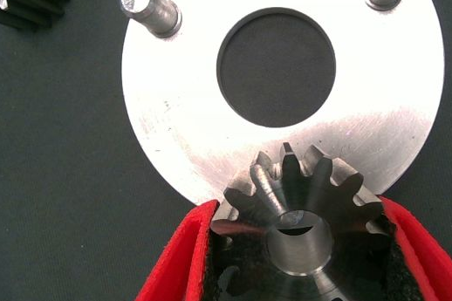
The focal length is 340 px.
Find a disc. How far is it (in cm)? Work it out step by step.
Position in the image: (192, 134)
Edge pixels: (121, 65), (442, 47)
Apparent span = √((442 − 121)² + (65 − 47)²) = 322 px
Real span ≈ 13.5 cm
Depth = focal length × real span / apparent span = 340 × 13.5 / 322 = 14.3 cm
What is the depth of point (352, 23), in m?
0.138
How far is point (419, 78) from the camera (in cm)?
13.6
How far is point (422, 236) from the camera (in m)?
0.074
